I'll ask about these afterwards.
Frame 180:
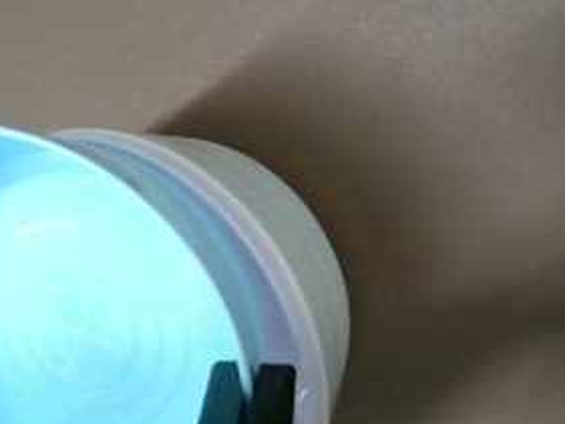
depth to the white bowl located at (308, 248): 201 millimetres
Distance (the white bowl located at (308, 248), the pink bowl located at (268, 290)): 29 millimetres
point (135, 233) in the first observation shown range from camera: 201 millimetres
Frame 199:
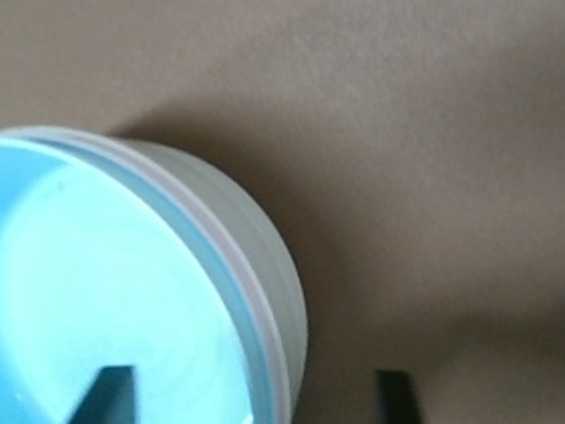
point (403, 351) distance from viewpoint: 217 millimetres
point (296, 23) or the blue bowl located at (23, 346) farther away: the blue bowl located at (23, 346)
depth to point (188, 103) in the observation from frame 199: 224 millimetres
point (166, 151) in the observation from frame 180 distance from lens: 188 millimetres
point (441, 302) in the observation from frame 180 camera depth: 216 millimetres
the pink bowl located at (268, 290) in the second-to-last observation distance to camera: 174 millimetres
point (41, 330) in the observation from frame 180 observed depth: 214 millimetres
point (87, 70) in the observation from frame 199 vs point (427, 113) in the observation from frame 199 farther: point (87, 70) in the observation from frame 199
